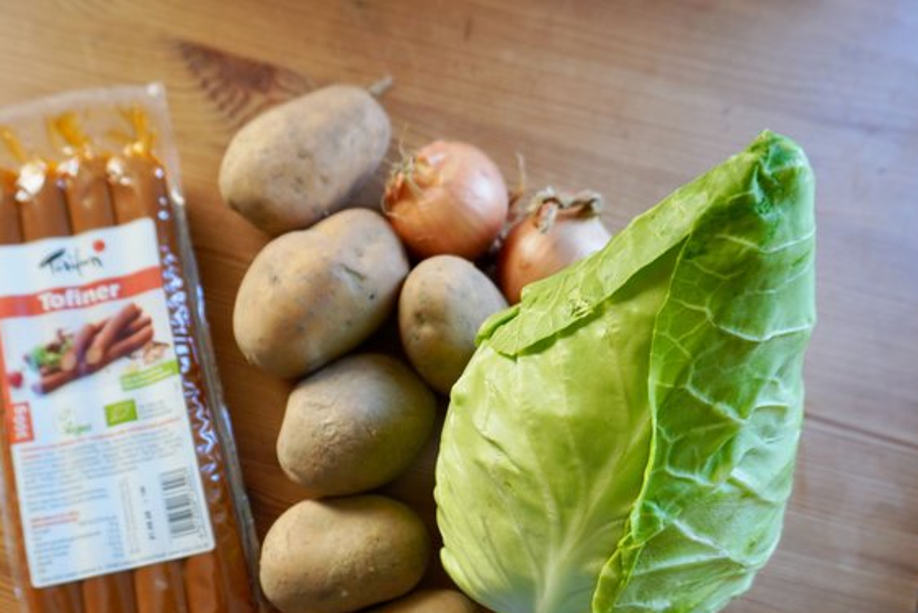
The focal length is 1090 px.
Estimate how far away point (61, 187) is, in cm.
45.4
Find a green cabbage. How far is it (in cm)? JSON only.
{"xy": [637, 427], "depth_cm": 32.9}
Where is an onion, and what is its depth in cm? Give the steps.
Position in the image: (446, 200)
Opposite edges: (384, 195), (508, 205)
Size in the image = √((508 - 384)² + (205 - 195)²) = 124 px
Real size ≈ 5.0 cm
Depth = focal length × real size / size in the image = 1090 × 5.0 / 124 = 44.0 cm
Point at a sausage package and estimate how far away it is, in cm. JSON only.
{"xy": [110, 409], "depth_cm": 44.5}
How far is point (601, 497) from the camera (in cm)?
34.1
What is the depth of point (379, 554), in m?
0.42
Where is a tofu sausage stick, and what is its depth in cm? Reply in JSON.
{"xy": [102, 587], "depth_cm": 43.9}
